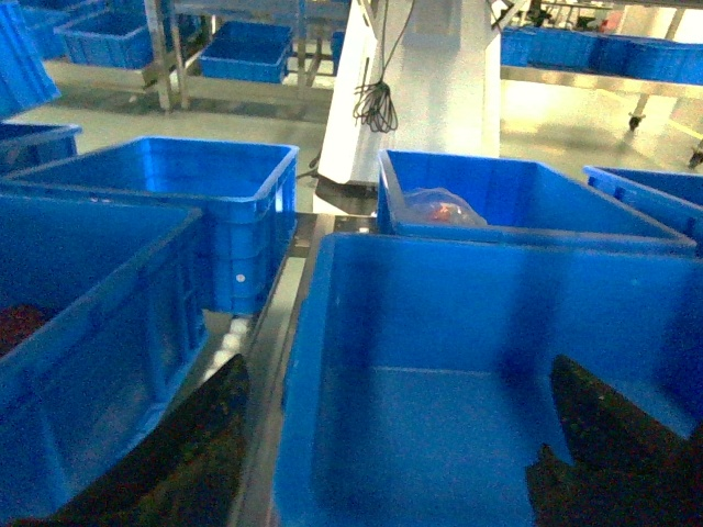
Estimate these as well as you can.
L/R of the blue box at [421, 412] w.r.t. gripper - Right.
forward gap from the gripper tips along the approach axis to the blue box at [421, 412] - 22.4cm.
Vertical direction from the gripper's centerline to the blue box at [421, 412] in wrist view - Down.
